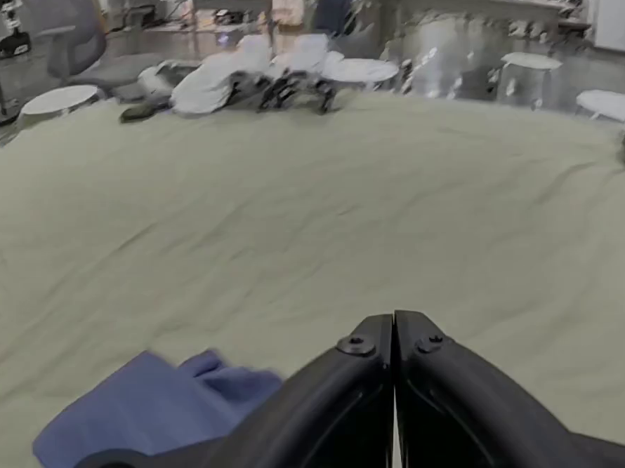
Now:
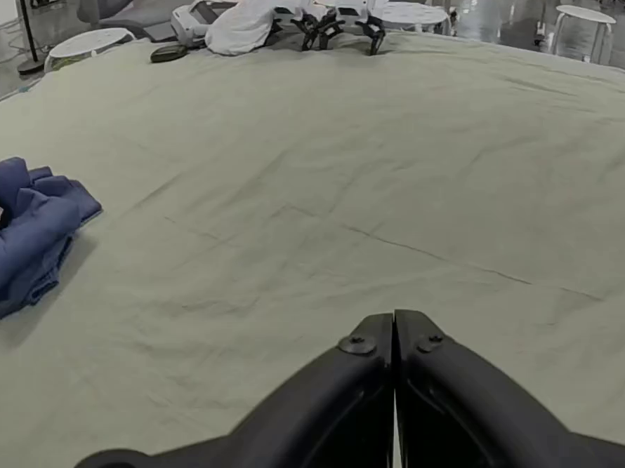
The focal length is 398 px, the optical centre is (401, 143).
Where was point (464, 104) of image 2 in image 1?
[405, 154]
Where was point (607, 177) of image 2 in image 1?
[532, 211]
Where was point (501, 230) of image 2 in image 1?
[431, 261]
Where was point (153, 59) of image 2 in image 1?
[122, 119]
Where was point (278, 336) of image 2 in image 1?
[241, 351]
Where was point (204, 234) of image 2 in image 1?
[176, 273]
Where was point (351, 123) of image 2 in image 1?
[303, 176]
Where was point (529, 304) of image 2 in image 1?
[453, 320]
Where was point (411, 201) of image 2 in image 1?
[354, 241]
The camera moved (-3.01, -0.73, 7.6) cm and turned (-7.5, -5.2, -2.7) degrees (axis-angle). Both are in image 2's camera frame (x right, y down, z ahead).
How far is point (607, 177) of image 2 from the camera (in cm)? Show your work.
In image 1: (532, 211)
Lens distortion: too large to triangulate
Estimated depth: about 49.2 cm
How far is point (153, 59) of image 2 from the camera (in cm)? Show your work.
In image 1: (122, 119)
Lens distortion: too large to triangulate
Estimated depth: about 81.0 cm
